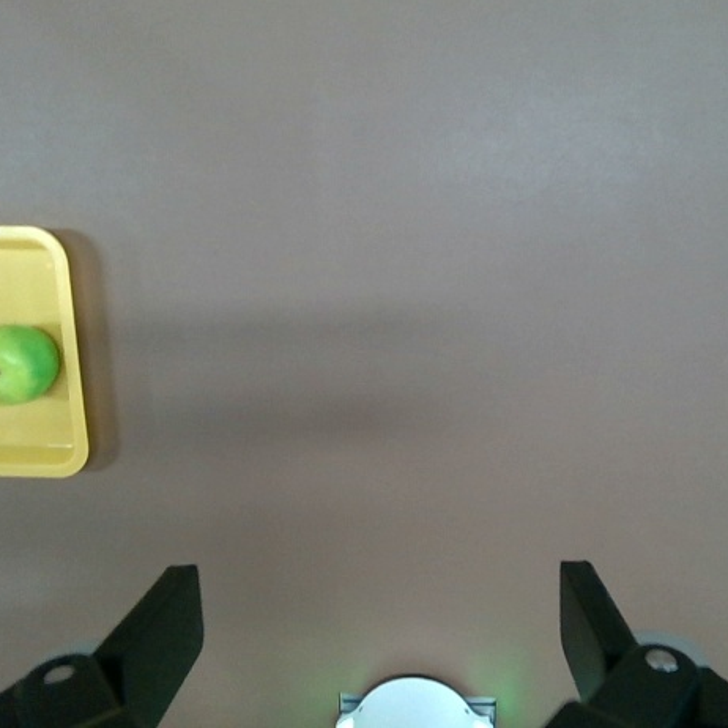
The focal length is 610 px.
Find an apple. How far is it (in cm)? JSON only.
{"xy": [8, 364], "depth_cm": 58.2}
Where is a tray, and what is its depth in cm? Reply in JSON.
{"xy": [60, 446], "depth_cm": 66.7}
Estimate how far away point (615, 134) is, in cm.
57.5
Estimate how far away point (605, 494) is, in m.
0.66
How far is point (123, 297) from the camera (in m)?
0.63
